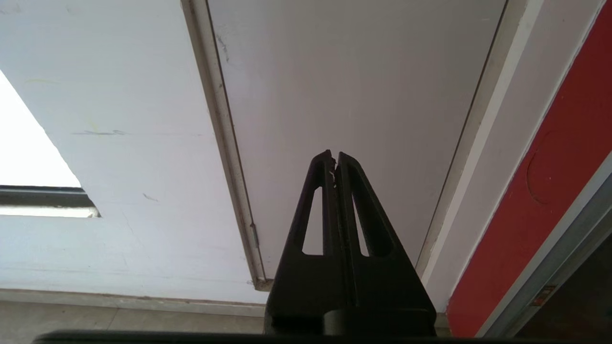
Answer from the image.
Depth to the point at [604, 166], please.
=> 45.4 cm
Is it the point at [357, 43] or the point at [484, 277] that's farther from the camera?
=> the point at [484, 277]
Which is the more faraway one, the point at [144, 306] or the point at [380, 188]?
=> the point at [144, 306]
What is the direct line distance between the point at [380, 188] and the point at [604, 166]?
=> 42.1 cm
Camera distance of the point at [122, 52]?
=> 57.6 cm
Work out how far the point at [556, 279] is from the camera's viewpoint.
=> 61.0 cm
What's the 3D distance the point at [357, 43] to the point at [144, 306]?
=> 122.0 cm
